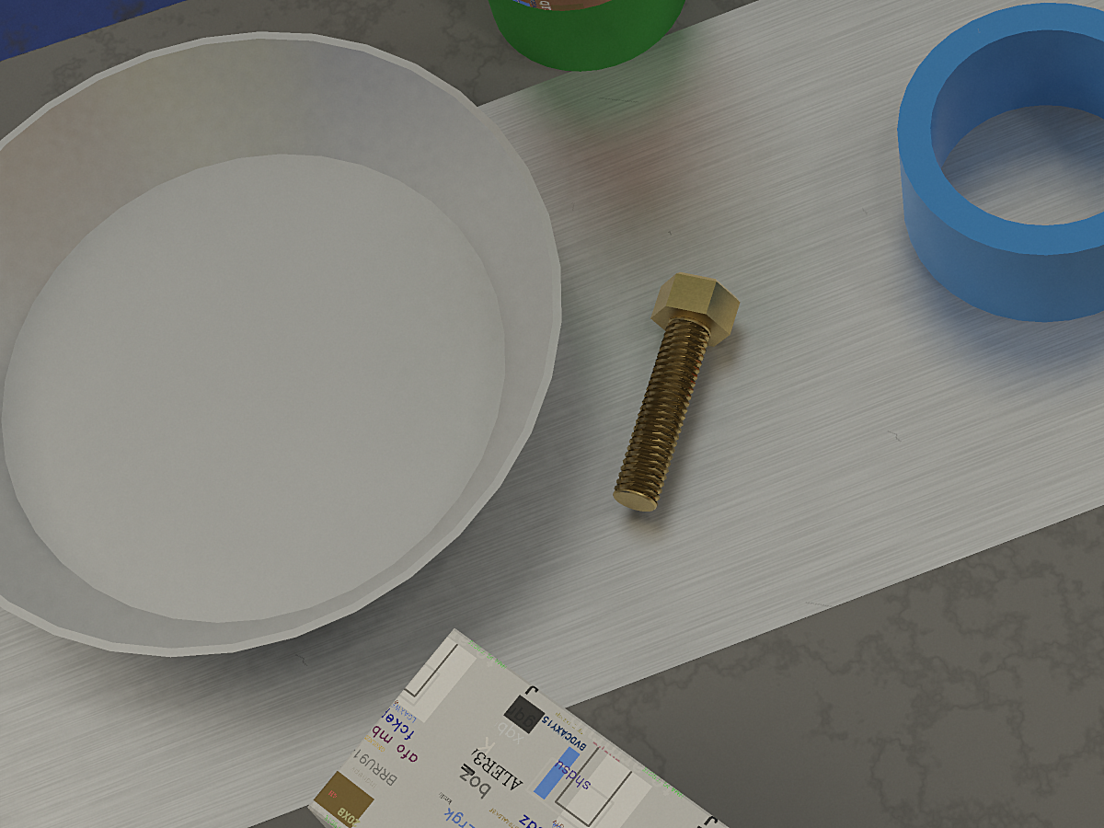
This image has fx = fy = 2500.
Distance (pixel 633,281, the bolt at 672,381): 56 mm
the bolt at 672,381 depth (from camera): 848 mm
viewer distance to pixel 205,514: 873 mm
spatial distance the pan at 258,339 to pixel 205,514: 69 mm
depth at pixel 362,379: 886 mm
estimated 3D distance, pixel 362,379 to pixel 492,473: 83 mm
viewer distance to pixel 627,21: 908 mm
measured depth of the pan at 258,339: 900 mm
